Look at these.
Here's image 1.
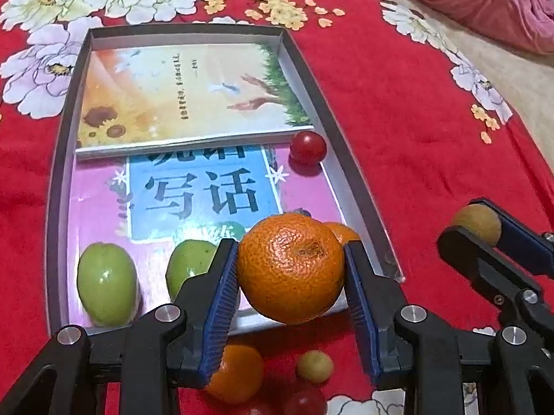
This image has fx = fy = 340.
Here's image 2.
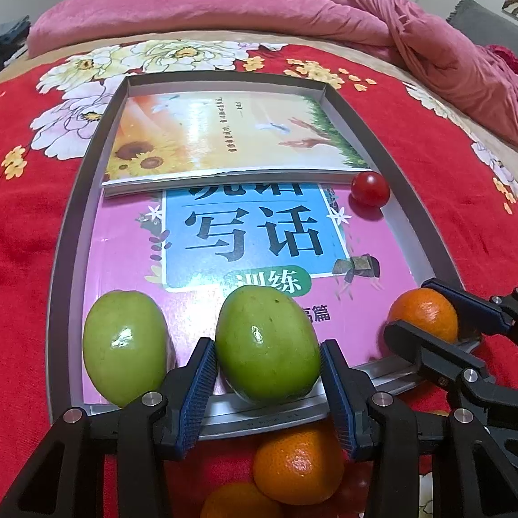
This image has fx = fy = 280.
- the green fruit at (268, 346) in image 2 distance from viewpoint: 3.9 in
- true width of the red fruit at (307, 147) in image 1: 1.2 in
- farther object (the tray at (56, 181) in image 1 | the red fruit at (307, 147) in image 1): The red fruit
